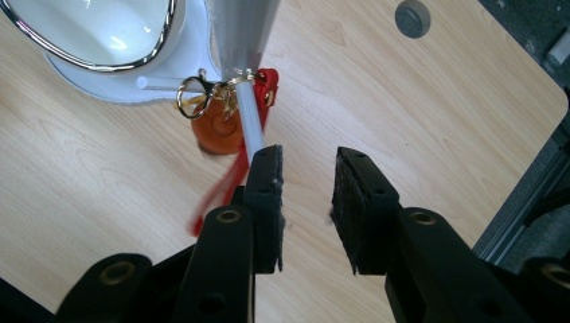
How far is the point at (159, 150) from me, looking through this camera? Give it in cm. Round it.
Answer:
31
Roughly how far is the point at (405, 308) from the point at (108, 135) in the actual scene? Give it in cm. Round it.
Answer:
32
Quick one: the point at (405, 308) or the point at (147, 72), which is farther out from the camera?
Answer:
point at (147, 72)
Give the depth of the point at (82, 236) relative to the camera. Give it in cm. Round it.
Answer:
30
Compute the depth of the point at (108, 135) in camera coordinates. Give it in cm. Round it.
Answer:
30
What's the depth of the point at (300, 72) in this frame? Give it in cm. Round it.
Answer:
33
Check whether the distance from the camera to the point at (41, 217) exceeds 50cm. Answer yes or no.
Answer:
No
